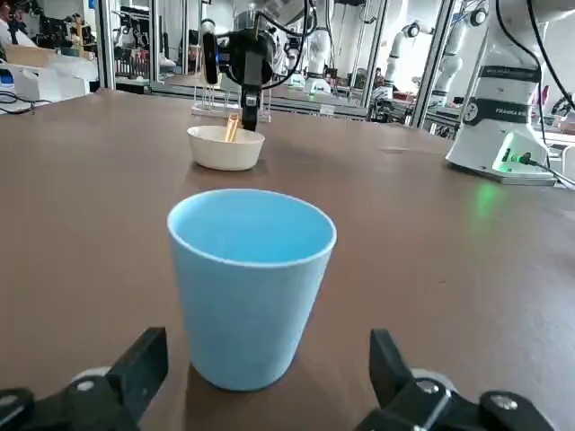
<question>how far forward along the gripper's axis is the plate near (x=226, y=147) relative to the finger tips
Options: 16.5 centimeters | 35.5 centimeters | 24.2 centimeters</question>
<answer>35.5 centimeters</answer>
<question>how far left-right is the plate near (x=226, y=147) relative to the hand
Options: 8.6 centimeters to the left | 8.6 centimeters to the right</question>
<answer>8.6 centimeters to the left</answer>
<question>In the end effector's frame, what displacement reaches the upright blue cup near (x=251, y=285)?
Options: 0.6 centimeters to the left, 2.9 centimeters up, 2.1 centimeters back | 0.6 centimeters to the left, 2.9 centimeters down, 2.1 centimeters back</question>
<answer>0.6 centimeters to the left, 2.9 centimeters up, 2.1 centimeters back</answer>
